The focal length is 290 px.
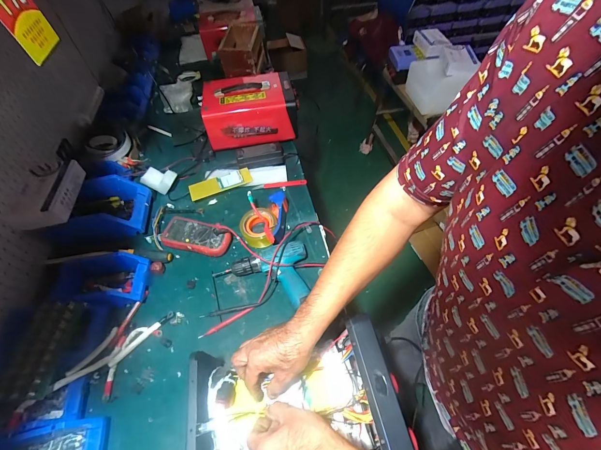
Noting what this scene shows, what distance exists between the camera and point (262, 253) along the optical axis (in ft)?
2.301

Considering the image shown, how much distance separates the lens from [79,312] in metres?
0.611

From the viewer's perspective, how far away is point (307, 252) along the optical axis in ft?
2.425

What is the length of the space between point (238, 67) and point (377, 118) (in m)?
1.280

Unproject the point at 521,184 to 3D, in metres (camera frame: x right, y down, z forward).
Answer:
(0.154, -0.029, 0.200)

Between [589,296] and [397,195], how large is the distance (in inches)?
8.75

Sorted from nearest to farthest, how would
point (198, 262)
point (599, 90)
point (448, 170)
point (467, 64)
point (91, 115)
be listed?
1. point (599, 90)
2. point (448, 170)
3. point (198, 262)
4. point (91, 115)
5. point (467, 64)

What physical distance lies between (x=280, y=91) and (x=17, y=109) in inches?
27.88

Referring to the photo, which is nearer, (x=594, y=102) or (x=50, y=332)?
(x=594, y=102)

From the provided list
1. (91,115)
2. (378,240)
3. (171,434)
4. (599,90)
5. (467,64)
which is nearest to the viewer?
(599,90)

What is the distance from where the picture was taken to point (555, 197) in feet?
0.583

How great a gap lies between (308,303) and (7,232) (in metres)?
0.701

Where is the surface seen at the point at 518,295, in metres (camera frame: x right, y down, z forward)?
(0.153, 0.050, 0.202)

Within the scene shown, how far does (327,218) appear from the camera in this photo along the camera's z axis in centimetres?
193.9

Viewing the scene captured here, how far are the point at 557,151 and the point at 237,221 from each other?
741 mm

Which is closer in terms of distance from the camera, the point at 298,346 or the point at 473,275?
the point at 473,275

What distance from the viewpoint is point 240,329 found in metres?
0.646

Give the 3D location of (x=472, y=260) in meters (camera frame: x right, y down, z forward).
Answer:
(0.145, 0.030, 0.242)

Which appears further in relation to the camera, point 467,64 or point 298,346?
point 467,64

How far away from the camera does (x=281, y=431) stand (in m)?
0.372

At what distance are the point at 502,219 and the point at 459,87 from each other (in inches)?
52.74

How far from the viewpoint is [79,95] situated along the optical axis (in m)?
0.923

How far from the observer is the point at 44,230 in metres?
0.680
